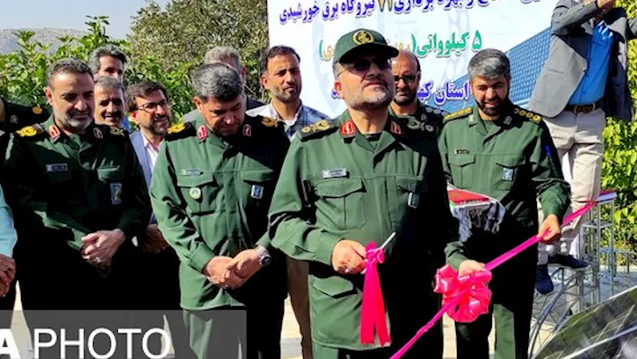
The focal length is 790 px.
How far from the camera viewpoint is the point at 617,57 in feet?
19.3

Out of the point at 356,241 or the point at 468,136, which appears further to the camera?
the point at 468,136

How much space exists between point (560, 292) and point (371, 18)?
5438 millimetres

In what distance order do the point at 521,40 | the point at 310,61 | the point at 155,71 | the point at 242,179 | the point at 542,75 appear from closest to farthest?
the point at 242,179 < the point at 542,75 < the point at 521,40 < the point at 310,61 < the point at 155,71

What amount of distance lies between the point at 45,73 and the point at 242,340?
26.5 feet

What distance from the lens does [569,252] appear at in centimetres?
639

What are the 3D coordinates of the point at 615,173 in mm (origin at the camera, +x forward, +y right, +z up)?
(7231, 2802, 58)

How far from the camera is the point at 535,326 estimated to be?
5.94 meters

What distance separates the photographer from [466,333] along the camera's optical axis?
14.9ft

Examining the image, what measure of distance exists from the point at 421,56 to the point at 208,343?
6.04m

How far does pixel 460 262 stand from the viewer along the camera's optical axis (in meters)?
3.36

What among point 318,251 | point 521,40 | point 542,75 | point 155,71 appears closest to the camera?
point 318,251

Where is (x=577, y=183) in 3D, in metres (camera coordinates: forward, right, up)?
(5.87, 1.97, -0.03)

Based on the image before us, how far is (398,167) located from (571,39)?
9.98 feet

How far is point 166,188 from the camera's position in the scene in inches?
170

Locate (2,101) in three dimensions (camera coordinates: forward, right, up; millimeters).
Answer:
(5061, -1887, 465)

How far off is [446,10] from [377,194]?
6.16m

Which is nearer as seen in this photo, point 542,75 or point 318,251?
point 318,251

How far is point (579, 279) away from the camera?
5.94 meters

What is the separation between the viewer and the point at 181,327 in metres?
4.88

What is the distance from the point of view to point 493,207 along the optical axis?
4402 millimetres

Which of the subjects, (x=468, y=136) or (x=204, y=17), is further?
(x=204, y=17)

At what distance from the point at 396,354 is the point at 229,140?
5.34 feet
